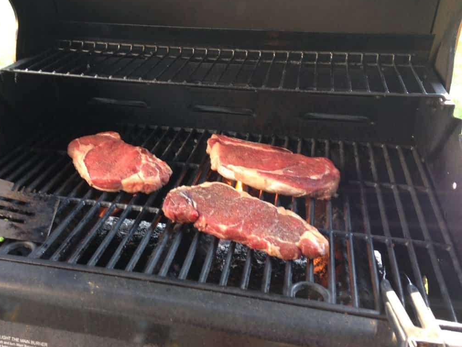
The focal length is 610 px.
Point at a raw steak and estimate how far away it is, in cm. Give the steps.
Position in the image: (245, 220)
Endpoints: (167, 195), (327, 248)
Apparent size = √((327 - 167)² + (248 - 195)²) = 169 px
True size ≈ 22.0 cm
Depth = focal length · true size / apparent size = 610 · 22.0 / 169 = 79.4 cm
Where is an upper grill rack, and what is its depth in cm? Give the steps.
Position in the image: (241, 69)
Endpoints: (10, 66), (442, 86)
Apparent size = √((442 - 10)² + (86 - 66)²) = 432 px
True size ≈ 67.9 cm
Depth = focal length · true size / apparent size = 610 · 67.9 / 432 = 95.9 cm
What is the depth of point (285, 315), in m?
0.648
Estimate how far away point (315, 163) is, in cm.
89.4
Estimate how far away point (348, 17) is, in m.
0.903
